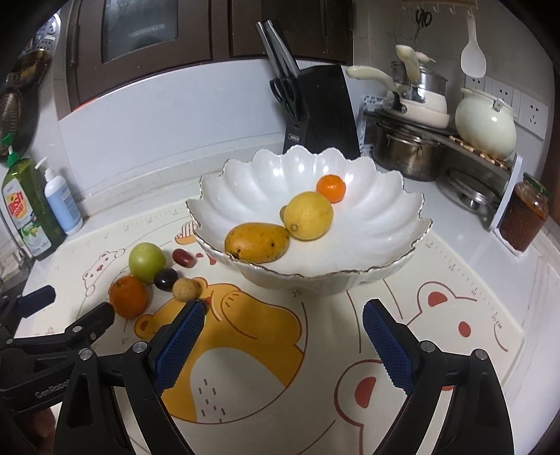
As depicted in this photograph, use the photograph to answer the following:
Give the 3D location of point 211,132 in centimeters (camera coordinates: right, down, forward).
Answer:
(-15.4, -23.3, 40.7)

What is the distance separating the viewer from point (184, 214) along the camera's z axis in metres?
0.33

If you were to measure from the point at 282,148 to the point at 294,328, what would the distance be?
425mm

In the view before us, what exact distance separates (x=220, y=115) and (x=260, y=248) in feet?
1.14

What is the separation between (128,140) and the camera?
0.33m

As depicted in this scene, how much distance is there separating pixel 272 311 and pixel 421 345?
0.15m

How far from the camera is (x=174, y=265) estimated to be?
24.6 cm

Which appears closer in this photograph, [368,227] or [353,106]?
[368,227]

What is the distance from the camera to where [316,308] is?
202 mm

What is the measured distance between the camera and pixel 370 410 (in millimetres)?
123

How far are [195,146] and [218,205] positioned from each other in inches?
9.11

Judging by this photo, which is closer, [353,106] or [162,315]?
[162,315]

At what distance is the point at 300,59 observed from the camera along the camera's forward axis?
0.41m

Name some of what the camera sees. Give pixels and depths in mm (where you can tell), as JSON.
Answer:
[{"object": "small mandarin", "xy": [331, 188], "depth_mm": 306}, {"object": "yellow lemon", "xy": [308, 215], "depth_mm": 230}, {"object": "scalloped white ceramic bowl", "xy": [370, 265]}, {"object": "yellow-orange mango", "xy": [257, 242], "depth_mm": 209}]

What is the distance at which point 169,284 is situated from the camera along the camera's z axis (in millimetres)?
204

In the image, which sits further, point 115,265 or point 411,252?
point 115,265

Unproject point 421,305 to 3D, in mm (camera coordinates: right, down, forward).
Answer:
(151, 71, 193)

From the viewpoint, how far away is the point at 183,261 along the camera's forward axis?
23.7 cm
